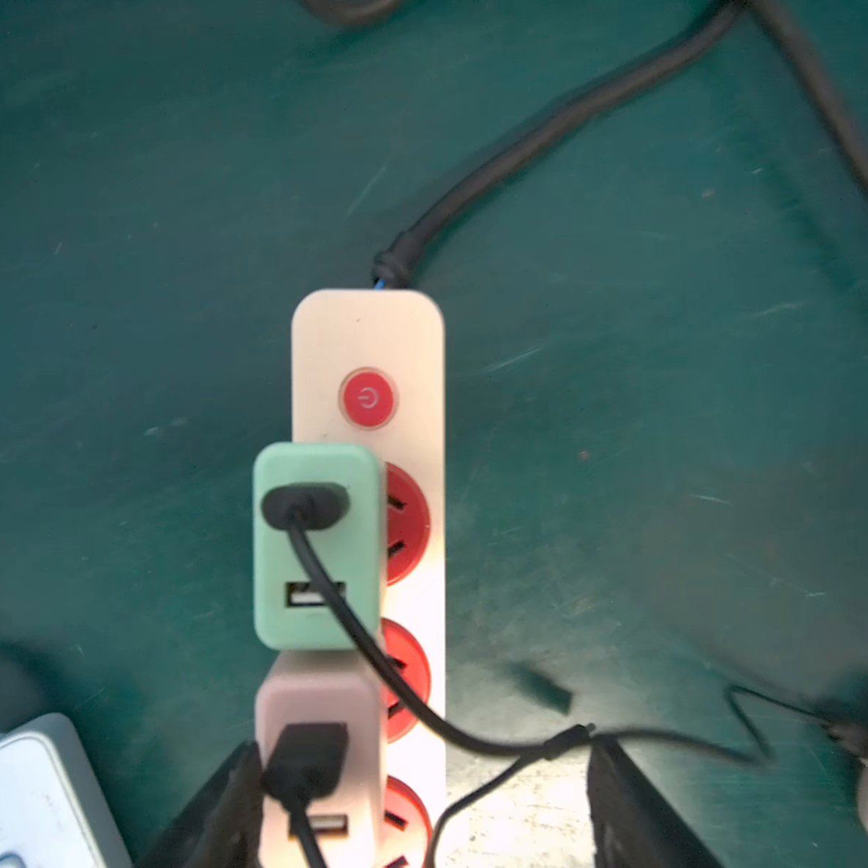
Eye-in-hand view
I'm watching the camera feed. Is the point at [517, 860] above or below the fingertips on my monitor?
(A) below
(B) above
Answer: A
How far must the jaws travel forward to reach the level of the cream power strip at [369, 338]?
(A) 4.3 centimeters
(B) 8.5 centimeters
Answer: B
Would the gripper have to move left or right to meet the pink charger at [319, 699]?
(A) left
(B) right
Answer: A
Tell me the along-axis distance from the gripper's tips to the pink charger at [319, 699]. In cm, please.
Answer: 0.6 centimeters
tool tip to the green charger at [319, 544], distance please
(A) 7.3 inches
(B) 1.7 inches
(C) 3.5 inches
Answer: B
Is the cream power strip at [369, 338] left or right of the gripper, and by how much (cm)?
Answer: 1.6 centimeters left
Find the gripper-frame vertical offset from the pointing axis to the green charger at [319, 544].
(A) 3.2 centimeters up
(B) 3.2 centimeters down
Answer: A
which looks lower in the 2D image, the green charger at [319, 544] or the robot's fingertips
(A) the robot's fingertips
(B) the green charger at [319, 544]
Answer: A
